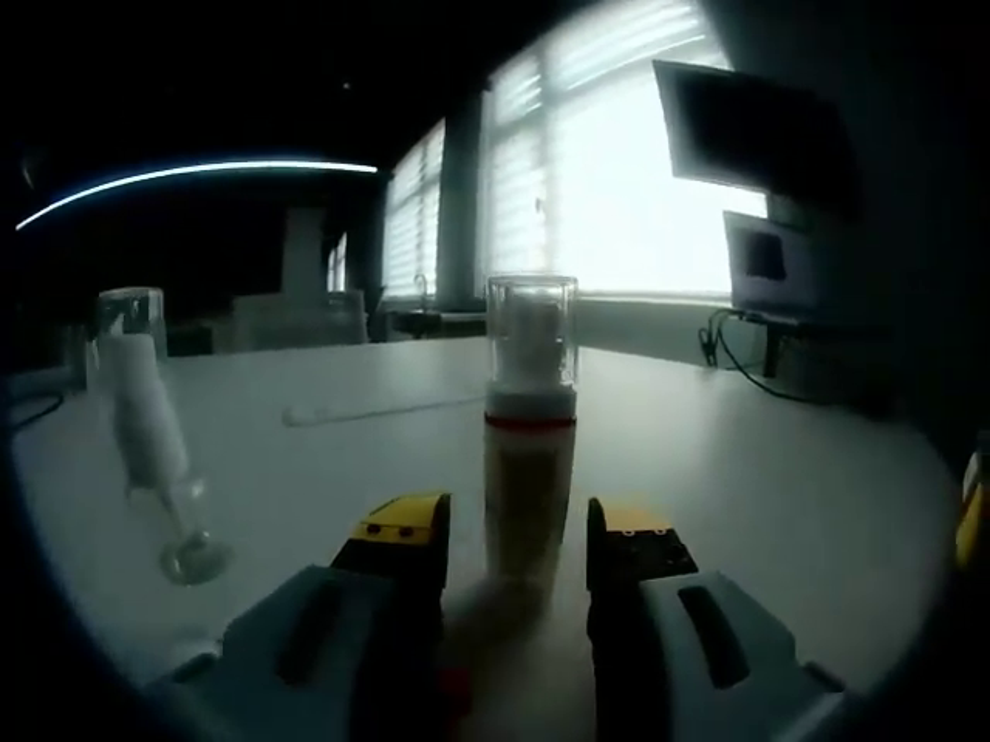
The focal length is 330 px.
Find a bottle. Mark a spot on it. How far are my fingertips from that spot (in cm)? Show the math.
Where the fingertips would meet: at (498, 487), depth ≈ 12.4 cm
Bottle: at (531, 394), depth ≈ 8.7 cm
Ahead = object depth − fingertip depth = 8.7 − 12.4 = -3.7 cm
Right of the fingertips ≈ 1.0 cm
Down from the fingertips ≈ -4.1 cm
Straight-line distance = √(ahead² + right² + down²) = √((-3.7)² + 1.0² + (-4.1)²) = 5.6 cm
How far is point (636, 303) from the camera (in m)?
1.268
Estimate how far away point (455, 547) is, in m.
0.138
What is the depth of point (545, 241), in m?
1.694
